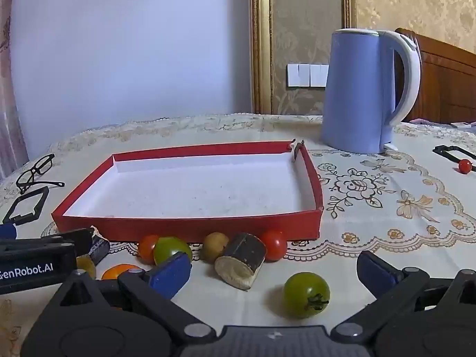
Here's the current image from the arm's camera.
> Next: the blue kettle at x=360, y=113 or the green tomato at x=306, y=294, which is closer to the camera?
The green tomato
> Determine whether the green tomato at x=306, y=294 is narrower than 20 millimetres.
No
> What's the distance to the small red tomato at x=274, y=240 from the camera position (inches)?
About 9 inches
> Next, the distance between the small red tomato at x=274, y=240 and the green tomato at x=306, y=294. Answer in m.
About 0.07 metres
